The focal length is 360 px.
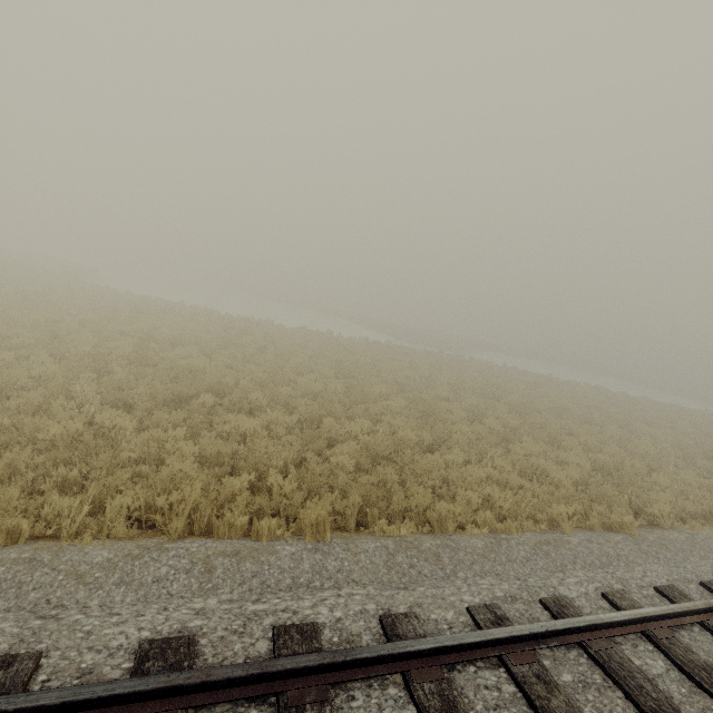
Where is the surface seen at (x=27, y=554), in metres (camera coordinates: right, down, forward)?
(-3.42, 2.06, 3.71)

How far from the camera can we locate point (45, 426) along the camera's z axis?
6.42 meters

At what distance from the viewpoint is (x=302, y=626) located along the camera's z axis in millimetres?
3342

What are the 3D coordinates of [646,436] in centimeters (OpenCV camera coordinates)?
(1292, 355, 1587)

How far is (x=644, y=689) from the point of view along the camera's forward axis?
11.4 ft

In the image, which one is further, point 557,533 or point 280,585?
point 557,533

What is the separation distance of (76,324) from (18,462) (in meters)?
11.4

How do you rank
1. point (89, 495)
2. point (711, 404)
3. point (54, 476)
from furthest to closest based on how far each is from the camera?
point (711, 404)
point (54, 476)
point (89, 495)

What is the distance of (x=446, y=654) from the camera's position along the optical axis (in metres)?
3.34

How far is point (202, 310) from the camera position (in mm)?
25984

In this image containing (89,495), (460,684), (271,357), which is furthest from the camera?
(271,357)

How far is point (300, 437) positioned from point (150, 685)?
5.59 m

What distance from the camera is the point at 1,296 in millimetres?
16266

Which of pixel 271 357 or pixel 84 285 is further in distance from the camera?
pixel 84 285

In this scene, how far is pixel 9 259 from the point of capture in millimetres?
31453

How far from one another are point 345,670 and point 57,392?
26.7 ft

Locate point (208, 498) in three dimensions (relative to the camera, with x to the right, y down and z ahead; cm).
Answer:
(-220, 212, 532)

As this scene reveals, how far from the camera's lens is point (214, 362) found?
1301cm

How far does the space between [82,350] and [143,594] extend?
32.2ft

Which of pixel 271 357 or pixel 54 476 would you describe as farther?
pixel 271 357

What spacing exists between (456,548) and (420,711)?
2.62 m

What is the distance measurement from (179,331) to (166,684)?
15.7m
